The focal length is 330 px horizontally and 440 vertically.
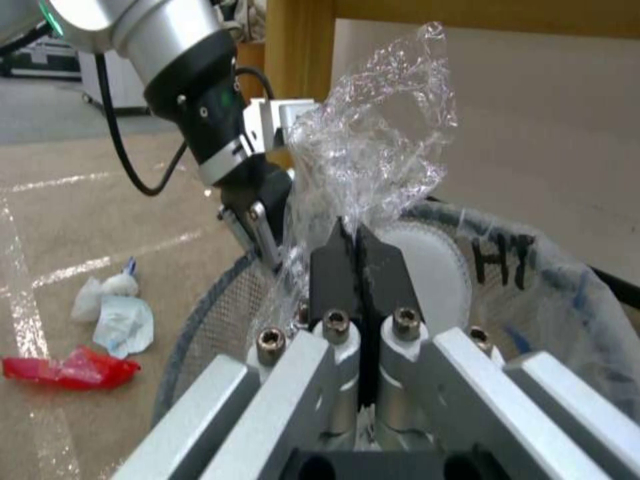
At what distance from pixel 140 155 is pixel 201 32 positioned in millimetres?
1609

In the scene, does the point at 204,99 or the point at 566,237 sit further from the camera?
the point at 566,237

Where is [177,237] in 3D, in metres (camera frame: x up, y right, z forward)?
(0.008, -0.457, 1.044)

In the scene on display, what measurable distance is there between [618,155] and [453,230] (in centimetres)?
114.6

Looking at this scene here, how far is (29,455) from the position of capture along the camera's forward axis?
19.52 inches

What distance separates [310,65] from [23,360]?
1301 millimetres

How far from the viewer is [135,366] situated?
616 millimetres

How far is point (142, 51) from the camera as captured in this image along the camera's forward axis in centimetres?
20.0

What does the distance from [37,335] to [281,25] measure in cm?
115.6

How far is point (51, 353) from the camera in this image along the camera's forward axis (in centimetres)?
64.8

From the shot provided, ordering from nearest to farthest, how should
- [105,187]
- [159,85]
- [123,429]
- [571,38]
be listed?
[159,85], [123,429], [571,38], [105,187]

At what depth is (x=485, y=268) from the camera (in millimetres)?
217

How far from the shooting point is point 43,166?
137.0 centimetres

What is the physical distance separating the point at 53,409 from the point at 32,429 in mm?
33

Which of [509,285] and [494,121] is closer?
[509,285]

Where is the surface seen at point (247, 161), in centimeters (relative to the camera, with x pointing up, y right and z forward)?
(4.0, -4.8, 21.5)

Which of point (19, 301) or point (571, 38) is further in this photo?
point (571, 38)

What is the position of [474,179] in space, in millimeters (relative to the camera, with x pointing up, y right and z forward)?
(186, 623, 1310)

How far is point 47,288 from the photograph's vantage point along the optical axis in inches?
31.37

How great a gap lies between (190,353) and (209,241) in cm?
88.8

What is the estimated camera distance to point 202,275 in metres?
0.897

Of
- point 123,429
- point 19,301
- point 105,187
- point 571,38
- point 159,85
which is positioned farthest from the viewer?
point 105,187

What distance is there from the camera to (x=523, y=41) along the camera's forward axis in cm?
113.5
